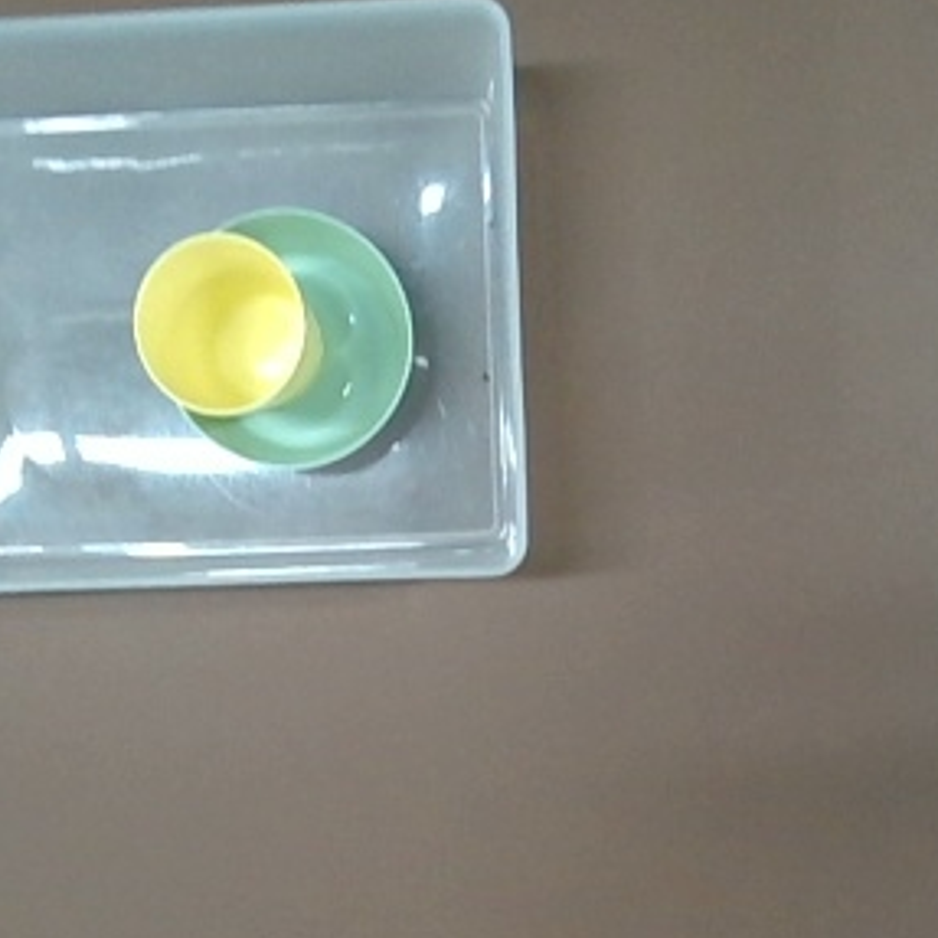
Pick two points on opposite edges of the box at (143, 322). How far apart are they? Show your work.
Physical span ≈ 26.4 cm
Endpoints: (129, 14), (155, 586)
Span in pixels = √((155 - 129)² + (586 - 14)²) = 573 px
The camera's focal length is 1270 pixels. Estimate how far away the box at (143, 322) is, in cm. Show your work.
Depth = focal length · physical span / span in pixels = 1270 · 26.4 / 573 = 58.5 cm
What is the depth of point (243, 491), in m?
0.645
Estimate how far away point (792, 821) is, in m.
0.660
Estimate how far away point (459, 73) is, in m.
0.588
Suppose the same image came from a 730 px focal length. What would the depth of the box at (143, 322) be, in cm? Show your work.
Depth = focal length · physical span / span in pixels = 730 · 26.4 / 573 = 33.6 cm
